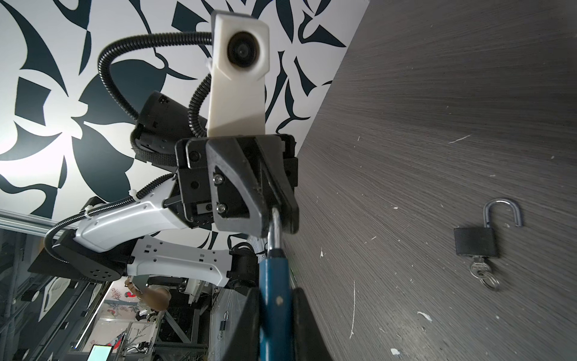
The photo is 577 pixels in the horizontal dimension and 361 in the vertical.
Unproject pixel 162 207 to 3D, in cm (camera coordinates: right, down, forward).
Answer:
(-15.6, 3.3, 28.1)

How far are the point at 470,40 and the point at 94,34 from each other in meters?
0.779

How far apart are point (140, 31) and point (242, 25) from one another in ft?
1.942

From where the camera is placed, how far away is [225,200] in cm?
14.5

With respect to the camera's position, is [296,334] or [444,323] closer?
[296,334]

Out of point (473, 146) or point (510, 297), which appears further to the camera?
point (473, 146)

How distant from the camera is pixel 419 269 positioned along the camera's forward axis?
26.0cm

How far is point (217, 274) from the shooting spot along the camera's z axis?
1.438ft

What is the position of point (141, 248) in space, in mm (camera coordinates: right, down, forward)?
(-261, 120, 395)

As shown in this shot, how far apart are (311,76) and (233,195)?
2.116 ft

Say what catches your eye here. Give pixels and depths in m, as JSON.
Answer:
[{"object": "blue rectangular padlock", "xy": [274, 287], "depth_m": 0.079}]

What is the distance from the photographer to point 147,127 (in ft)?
0.641

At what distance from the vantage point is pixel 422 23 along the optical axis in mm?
382

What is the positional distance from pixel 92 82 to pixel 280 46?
1.730 feet

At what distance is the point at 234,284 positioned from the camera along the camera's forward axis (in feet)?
1.502

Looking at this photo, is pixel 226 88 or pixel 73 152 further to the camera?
pixel 73 152

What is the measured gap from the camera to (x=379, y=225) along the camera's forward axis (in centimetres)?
33.0

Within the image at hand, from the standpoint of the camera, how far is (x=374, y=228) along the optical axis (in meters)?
0.335
